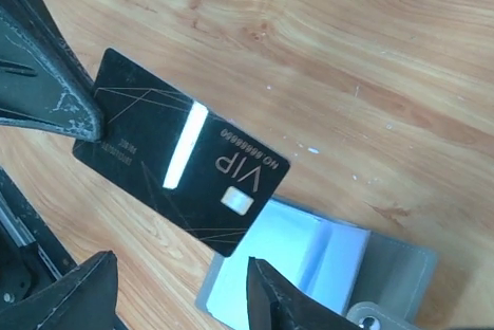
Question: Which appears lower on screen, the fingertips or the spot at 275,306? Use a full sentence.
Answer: The spot at 275,306 is lower in the picture.

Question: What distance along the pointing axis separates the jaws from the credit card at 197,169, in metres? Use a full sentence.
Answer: Measured along the approach axis, the fingertips are short of the credit card at 197,169 by 0.05 m.

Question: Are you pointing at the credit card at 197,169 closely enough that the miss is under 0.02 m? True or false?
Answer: true

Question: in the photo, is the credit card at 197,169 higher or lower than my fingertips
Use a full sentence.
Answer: In the photo, the credit card at 197,169 appears higher than the fingertips.

